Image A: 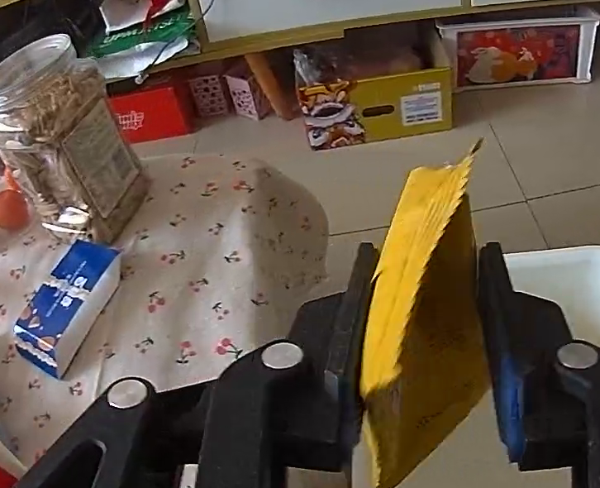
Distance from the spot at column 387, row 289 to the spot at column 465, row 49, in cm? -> 96.7 cm
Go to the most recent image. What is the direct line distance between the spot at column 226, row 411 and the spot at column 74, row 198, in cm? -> 36.0 cm
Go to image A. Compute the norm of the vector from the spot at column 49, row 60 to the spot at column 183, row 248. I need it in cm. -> 17.3 cm
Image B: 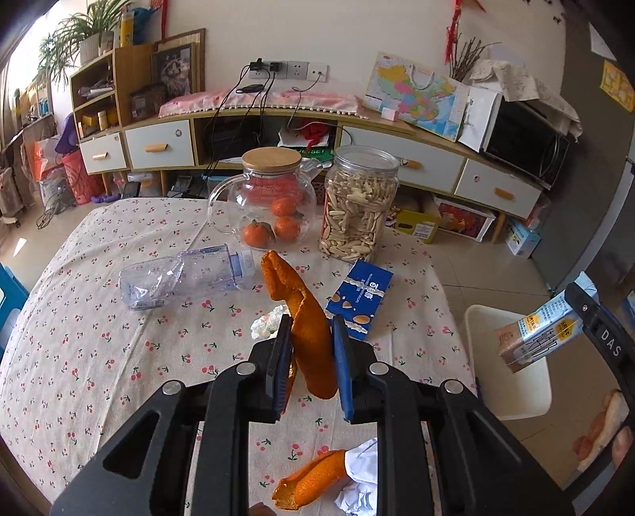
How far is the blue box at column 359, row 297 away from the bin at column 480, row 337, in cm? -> 35.9 cm
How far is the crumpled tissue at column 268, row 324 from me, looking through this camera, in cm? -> 25.0 cm
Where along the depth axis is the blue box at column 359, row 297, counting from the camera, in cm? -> 29.2 cm
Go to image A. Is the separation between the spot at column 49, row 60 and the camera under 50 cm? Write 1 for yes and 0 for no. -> 1
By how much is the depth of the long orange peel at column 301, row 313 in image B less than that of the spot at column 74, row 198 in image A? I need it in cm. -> 27.3 cm
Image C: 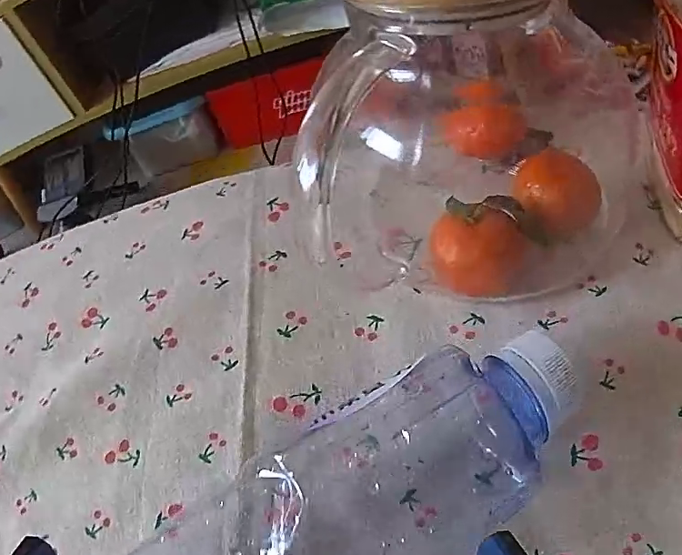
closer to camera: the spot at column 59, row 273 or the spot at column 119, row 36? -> the spot at column 59, row 273
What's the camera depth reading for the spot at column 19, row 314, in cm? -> 29.6 cm
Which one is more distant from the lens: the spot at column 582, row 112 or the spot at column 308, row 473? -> the spot at column 582, row 112
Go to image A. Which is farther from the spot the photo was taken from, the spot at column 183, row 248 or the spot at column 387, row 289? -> the spot at column 183, row 248
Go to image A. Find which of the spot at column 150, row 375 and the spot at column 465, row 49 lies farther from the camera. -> the spot at column 465, row 49
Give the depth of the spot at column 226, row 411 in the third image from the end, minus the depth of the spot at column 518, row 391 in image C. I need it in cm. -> -8.9 cm
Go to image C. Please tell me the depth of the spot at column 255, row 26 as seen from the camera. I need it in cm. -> 68.1 cm
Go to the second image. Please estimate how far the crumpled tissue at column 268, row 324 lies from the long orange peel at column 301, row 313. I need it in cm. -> 15.1 cm
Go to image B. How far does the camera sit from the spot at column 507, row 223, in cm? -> 103.0 cm
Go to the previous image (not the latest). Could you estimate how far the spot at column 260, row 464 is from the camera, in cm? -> 16.5 cm
